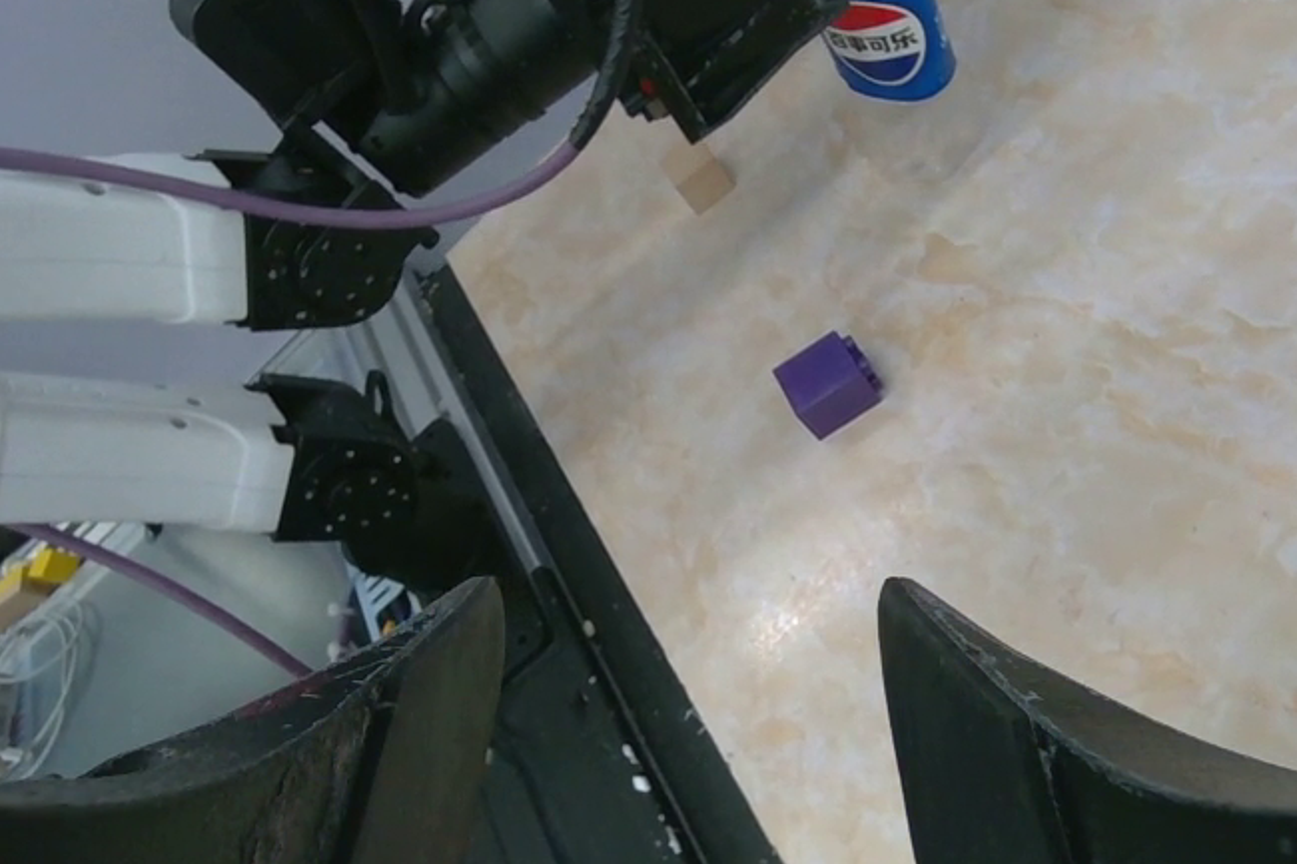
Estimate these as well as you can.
Which way in the image, up or down, should the robot move the wooden block @ (x=699, y=174) to put it at the purple cube @ (x=829, y=382)? down
I'm trying to figure out the layout here. Is the wooden block @ (x=699, y=174) on the left or the right of the bottle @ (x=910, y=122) in the photo? left
Is the purple cube @ (x=829, y=382) less than 22mm wide? no
how far and which way, in camera directions (left/right, up/down, forward/back), is the purple cube @ (x=829, y=382) from the bottle @ (x=910, y=122)? I need it in millimetres. No need to be exact. left by 58mm; down by 159mm; back by 75mm
